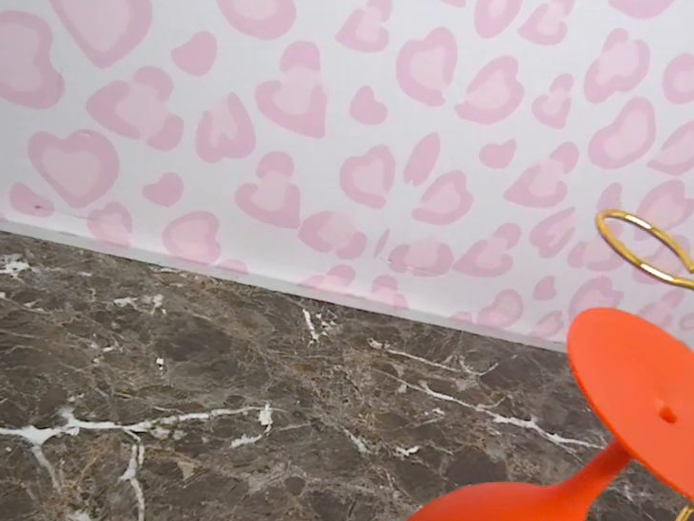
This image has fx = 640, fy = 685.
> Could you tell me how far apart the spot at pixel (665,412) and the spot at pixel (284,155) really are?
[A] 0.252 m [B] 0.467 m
B
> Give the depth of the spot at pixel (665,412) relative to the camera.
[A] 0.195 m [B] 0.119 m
A
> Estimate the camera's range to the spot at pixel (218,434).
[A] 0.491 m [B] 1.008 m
A
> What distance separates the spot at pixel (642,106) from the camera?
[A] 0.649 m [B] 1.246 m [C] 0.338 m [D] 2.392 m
A
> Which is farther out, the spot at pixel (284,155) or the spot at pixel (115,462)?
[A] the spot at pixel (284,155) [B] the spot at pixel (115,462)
A
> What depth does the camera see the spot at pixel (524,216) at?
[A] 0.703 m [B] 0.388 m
A
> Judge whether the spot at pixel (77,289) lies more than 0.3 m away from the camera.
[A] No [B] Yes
B
